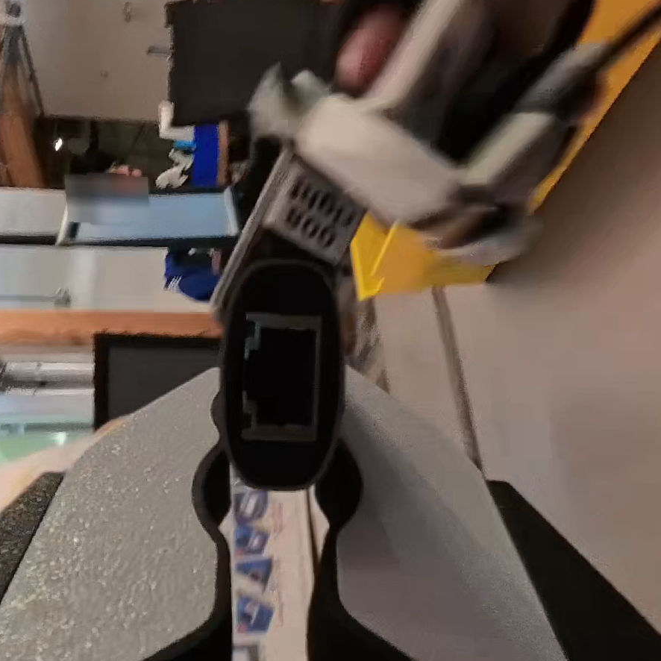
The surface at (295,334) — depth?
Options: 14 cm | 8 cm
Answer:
8 cm
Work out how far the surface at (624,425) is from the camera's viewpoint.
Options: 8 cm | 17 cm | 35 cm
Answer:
35 cm
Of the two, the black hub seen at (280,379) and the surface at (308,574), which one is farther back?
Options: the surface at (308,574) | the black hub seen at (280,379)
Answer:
the surface at (308,574)
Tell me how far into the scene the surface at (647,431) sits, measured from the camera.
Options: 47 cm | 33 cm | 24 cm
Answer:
33 cm
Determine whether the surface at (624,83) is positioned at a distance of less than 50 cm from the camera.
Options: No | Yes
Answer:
Yes
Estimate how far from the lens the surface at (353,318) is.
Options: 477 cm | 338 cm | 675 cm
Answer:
338 cm
